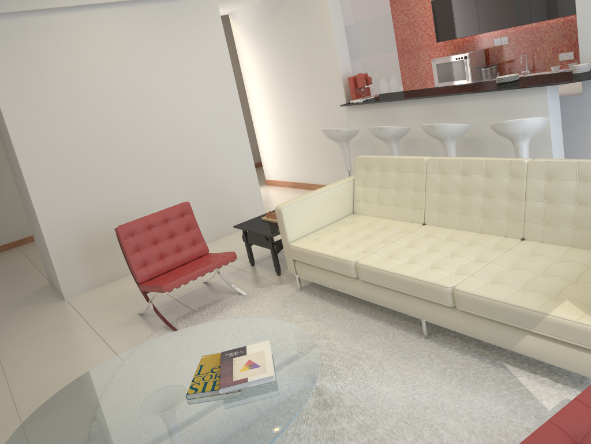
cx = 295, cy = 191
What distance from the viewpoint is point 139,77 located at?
5422 mm

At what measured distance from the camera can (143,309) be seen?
14.9ft

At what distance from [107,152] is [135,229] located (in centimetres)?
139

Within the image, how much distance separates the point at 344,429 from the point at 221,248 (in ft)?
11.2

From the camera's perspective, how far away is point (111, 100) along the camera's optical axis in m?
5.27

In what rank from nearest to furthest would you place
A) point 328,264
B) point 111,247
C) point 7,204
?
point 328,264 → point 111,247 → point 7,204

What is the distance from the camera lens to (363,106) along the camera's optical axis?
243 inches

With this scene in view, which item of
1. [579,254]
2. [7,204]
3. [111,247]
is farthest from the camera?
[7,204]

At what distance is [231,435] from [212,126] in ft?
14.2

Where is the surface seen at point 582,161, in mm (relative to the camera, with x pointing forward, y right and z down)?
(2899, 1626, -174)

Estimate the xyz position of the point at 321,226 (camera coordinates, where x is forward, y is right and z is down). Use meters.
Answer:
(4.26, 0.21, 0.29)

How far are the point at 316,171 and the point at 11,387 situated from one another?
4.68 metres

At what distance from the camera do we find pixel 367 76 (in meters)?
6.28

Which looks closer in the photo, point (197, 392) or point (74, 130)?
point (197, 392)

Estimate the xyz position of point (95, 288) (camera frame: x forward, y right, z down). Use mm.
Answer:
(5310, -2078, 1000)

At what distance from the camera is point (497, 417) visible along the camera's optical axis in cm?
239

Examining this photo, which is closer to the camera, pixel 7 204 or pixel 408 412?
pixel 408 412

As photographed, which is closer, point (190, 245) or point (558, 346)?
point (558, 346)

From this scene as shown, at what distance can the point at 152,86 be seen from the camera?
5.51 metres

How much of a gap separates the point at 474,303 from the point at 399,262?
676mm

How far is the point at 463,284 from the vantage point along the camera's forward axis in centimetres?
280

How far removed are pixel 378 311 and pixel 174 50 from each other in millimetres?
3677

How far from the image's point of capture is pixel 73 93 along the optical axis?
505 cm
